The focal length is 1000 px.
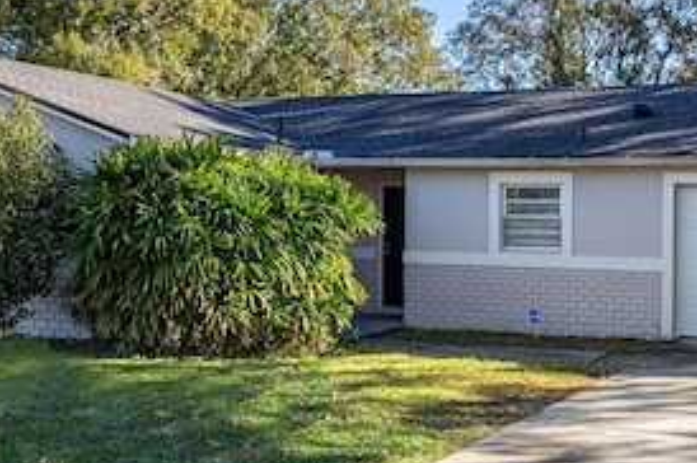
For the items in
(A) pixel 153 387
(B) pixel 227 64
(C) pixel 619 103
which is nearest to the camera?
(A) pixel 153 387

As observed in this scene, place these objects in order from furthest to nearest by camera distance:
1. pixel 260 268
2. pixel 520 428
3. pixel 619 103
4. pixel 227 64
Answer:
pixel 227 64
pixel 619 103
pixel 260 268
pixel 520 428

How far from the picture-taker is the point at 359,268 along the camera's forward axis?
15.4 meters

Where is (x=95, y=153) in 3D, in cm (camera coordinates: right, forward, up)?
(-306, 1260, 97)

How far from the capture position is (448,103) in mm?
16820

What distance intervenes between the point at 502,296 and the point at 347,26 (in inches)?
896

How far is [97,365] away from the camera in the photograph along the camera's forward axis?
413 inches

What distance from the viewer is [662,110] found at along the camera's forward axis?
556 inches

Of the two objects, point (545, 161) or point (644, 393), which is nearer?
point (644, 393)

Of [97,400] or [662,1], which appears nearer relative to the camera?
[97,400]

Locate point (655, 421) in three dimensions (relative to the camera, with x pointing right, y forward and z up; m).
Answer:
(2.43, 7.83, -1.50)

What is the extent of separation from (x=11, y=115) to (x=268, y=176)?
3331 mm

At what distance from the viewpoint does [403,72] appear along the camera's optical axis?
35.3 meters

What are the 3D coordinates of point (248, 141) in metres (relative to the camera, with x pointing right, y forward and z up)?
(-1.46, 14.91, 1.35)

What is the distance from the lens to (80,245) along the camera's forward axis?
11.5 m

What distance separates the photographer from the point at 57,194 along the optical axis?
488 inches

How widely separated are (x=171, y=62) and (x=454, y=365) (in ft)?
73.4

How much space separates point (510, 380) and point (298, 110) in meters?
9.67

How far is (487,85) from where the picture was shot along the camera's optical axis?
3681 cm

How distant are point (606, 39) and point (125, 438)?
30.3m

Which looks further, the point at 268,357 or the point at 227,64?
the point at 227,64

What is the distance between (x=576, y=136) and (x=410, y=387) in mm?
5624

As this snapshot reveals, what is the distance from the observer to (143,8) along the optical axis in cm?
2999
